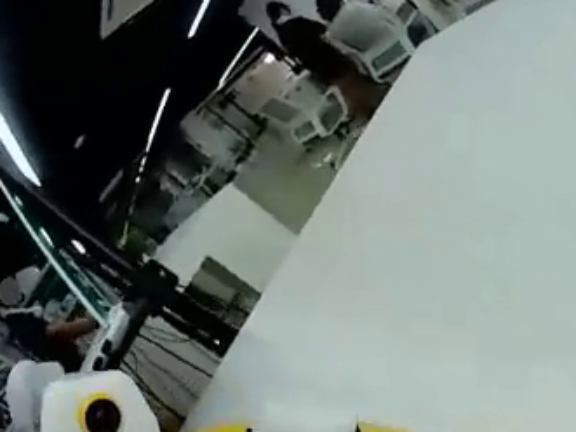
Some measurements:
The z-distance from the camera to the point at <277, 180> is 181 in.
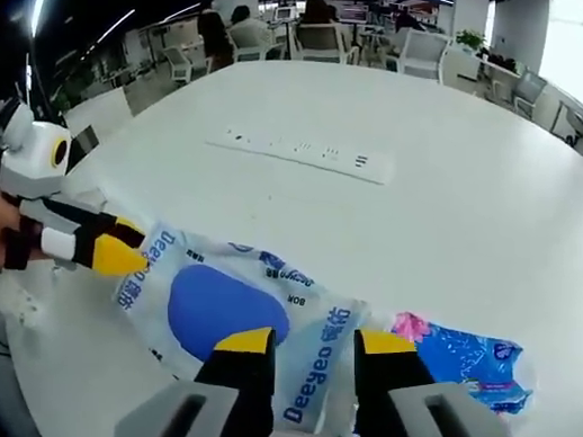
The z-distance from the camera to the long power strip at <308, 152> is 13 in.
